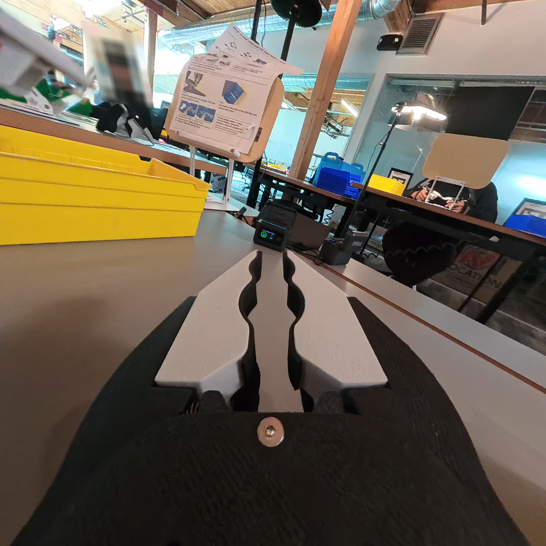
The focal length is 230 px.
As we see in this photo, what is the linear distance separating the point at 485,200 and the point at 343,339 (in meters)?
2.342

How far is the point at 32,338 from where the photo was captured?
17.5 cm

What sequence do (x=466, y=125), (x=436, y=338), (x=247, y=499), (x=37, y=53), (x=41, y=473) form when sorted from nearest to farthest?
1. (x=247, y=499)
2. (x=41, y=473)
3. (x=37, y=53)
4. (x=436, y=338)
5. (x=466, y=125)

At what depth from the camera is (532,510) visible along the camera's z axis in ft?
0.546

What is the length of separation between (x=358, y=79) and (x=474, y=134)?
3.298 m

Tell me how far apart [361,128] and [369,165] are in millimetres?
562

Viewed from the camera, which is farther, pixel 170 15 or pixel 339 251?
pixel 170 15

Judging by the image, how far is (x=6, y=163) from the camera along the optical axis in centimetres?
22.5

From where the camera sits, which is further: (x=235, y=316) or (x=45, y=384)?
(x=45, y=384)

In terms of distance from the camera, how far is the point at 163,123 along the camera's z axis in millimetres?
1574

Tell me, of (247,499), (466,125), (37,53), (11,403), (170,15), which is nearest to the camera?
(247,499)

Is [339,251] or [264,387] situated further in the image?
[339,251]

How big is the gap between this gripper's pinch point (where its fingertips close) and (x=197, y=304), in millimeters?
73

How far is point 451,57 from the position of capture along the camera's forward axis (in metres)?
2.809

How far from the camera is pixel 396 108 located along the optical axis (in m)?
1.391

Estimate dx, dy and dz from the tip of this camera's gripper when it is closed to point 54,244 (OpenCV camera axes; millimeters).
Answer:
(-279, -23, 139)

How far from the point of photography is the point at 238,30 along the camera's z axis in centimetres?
75.1

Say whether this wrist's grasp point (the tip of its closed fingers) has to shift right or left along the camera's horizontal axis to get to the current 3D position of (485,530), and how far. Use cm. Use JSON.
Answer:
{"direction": "right", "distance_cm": 3.6}

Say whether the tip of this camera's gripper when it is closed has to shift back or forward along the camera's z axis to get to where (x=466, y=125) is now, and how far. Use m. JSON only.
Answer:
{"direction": "forward", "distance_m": 1.051}

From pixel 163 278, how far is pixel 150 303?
5.6cm

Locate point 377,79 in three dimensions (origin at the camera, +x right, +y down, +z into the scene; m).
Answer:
(1.527, -2.824, 3.338)

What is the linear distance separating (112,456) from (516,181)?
158.92 inches

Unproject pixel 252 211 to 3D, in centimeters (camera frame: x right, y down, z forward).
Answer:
(-7.5, -22.2, 82.6)

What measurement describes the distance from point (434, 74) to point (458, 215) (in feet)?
9.636

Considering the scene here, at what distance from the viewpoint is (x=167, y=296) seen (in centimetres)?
26.4

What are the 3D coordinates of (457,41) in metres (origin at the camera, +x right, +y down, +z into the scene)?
(2.216, -2.782, 2.748)

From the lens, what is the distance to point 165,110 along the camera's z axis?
1707 millimetres
